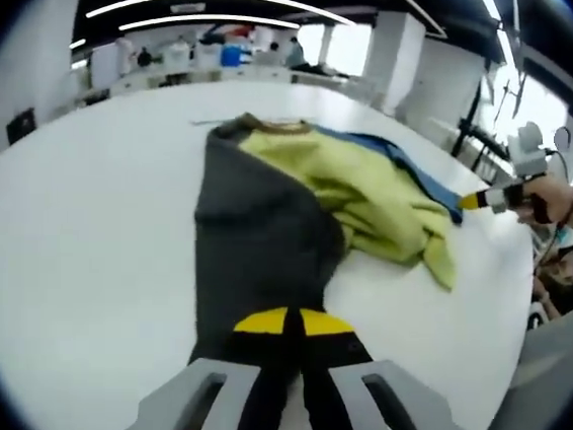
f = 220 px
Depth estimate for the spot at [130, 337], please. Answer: Roughly 3.5 in
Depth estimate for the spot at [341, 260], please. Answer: Roughly 6.4 in
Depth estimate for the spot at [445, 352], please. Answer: Roughly 4.1 in
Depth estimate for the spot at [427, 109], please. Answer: Roughly 133.6 in
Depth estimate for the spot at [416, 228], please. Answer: Roughly 6.2 in
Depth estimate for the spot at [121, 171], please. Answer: Roughly 8.4 in
